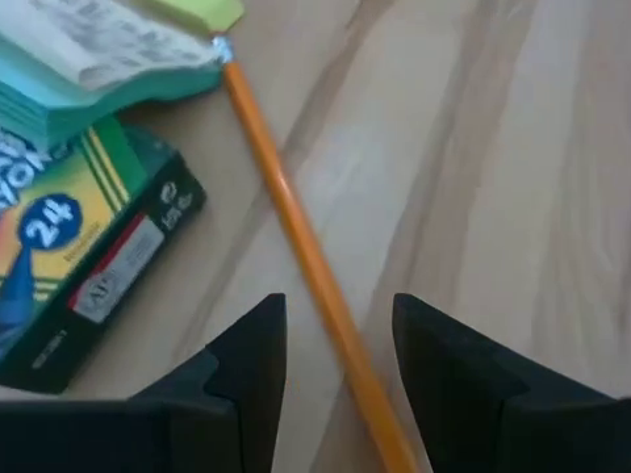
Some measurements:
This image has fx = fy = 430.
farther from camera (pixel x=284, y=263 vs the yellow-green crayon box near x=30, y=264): pixel x=284, y=263
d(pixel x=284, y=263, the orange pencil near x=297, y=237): 0.9 cm
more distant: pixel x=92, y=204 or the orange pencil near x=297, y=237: the orange pencil near x=297, y=237
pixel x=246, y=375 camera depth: 6.5 cm
